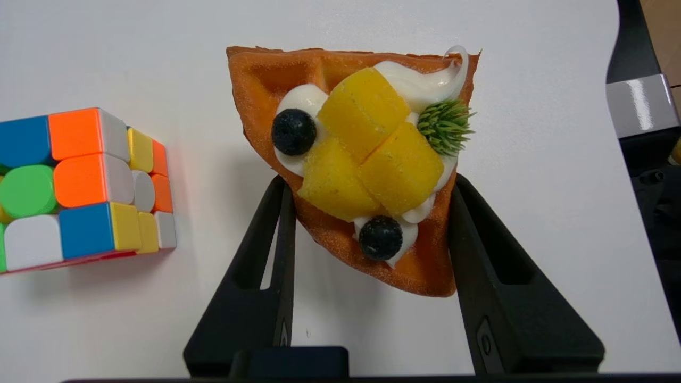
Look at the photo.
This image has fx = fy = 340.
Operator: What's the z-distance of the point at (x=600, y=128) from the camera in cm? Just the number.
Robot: 19.3
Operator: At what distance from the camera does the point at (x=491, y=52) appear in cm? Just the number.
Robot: 19.6
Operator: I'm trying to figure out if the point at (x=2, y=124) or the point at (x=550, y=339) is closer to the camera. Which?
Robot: point at (x=550, y=339)
